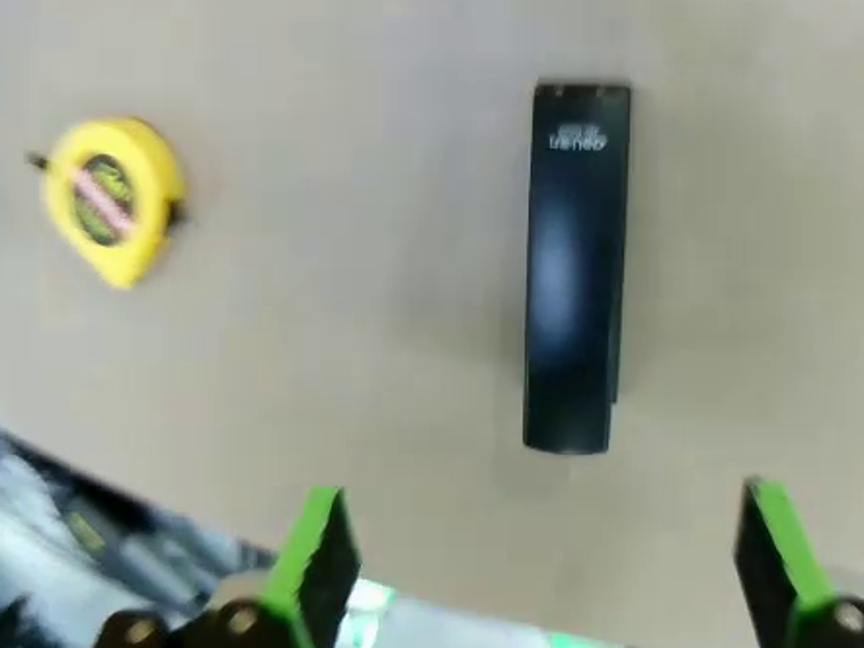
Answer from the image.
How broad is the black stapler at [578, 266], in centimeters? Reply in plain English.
To fit around the black stapler at [578, 266], the fingers should spread 2.8 cm.
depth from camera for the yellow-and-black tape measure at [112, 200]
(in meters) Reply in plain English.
The yellow-and-black tape measure at [112, 200] is at a depth of 0.244 m.
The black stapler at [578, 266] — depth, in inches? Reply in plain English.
In this image, the depth of the black stapler at [578, 266] is roughly 8.2 in.
